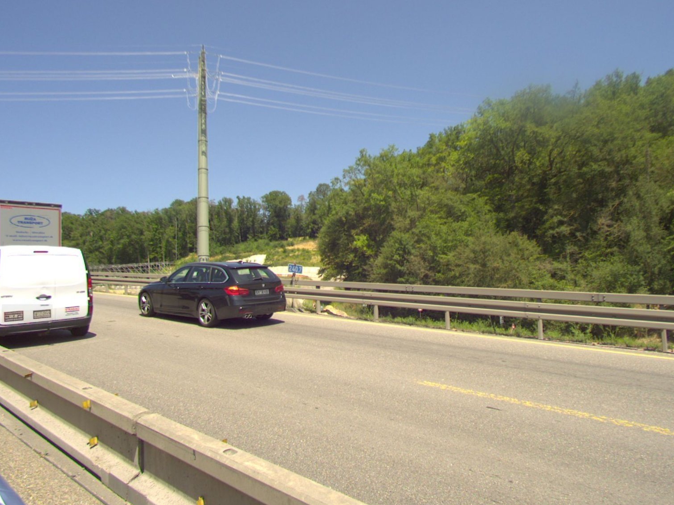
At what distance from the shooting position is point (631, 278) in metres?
35.5

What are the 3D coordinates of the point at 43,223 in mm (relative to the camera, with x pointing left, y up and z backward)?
(12678, 1232, -19180)

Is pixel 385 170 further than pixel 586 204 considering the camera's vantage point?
Yes

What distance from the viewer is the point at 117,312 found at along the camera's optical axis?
7392 mm

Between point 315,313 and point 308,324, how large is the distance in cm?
139

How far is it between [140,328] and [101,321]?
9.14 feet

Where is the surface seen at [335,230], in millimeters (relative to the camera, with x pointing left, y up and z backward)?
(286, 3550, -73026)

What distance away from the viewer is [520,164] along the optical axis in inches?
2416

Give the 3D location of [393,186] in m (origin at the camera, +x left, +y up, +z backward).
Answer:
(-7.41, 8.43, -58.27)

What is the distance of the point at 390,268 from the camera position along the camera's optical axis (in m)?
53.9

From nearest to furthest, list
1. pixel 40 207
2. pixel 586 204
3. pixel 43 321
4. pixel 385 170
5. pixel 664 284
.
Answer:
pixel 43 321
pixel 40 207
pixel 664 284
pixel 586 204
pixel 385 170

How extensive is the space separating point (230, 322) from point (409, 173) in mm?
51279

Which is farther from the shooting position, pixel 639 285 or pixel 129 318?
pixel 639 285

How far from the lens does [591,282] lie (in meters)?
42.1

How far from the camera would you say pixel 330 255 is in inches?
3032

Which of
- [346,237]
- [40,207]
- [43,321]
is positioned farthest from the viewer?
[346,237]

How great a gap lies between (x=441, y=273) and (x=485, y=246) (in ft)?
18.2

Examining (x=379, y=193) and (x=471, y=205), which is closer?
(x=471, y=205)

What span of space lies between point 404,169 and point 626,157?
78.5 ft

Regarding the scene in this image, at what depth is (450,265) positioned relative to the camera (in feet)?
145

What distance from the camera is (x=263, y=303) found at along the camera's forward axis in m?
8.55

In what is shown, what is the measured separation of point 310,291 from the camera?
931cm

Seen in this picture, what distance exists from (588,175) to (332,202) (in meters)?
38.1
